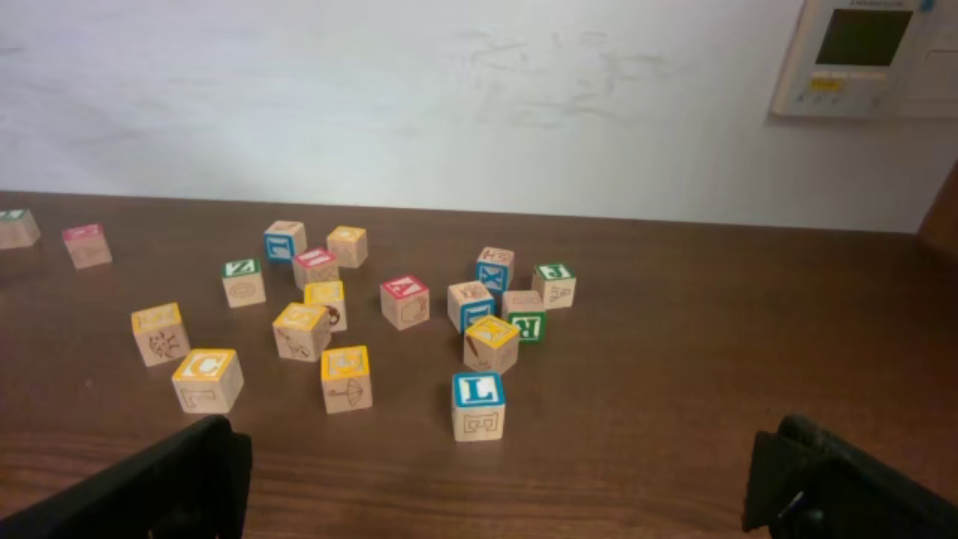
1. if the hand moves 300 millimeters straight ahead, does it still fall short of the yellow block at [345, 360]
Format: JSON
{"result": false}
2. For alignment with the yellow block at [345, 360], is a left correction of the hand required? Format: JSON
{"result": true}
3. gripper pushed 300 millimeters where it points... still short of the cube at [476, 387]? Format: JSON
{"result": false}
